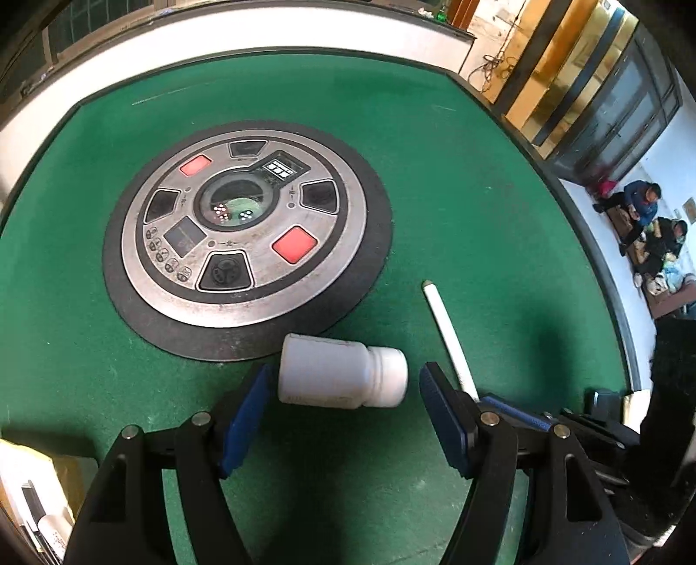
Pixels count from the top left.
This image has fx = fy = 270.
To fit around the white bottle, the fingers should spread 3.1 centimetres.
